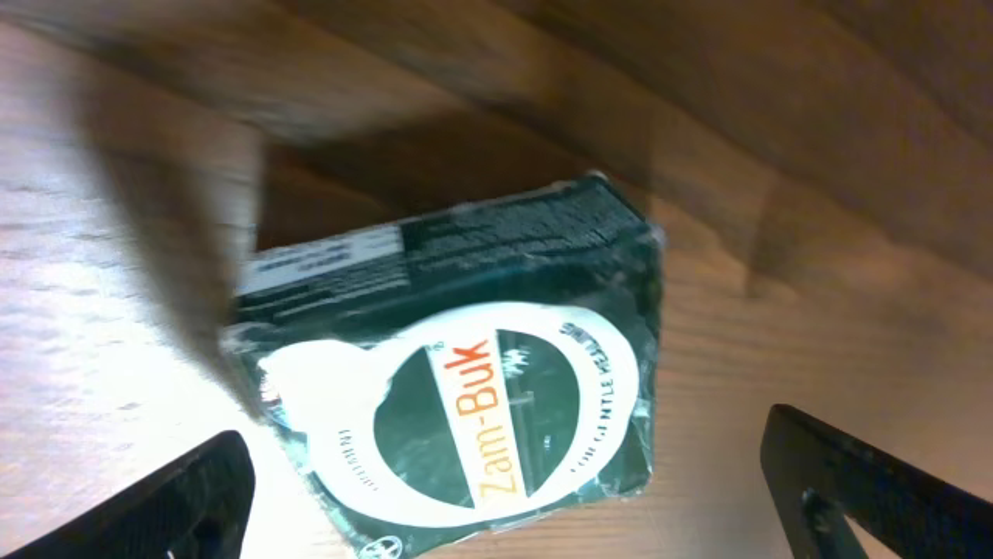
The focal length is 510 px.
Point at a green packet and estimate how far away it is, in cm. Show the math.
Pixel: (439, 340)
Edge pixels: (272, 419), (658, 328)
Size in the image = √((658 - 272)² + (419 - 328)²) = 397 px
True size ≈ 6.0 cm
Distance from the camera = focal length × true size / size in the image = 510 × 6.0 / 397 = 7.7 cm
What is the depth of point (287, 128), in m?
0.07
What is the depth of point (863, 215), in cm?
11.3
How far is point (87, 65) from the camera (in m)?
0.07
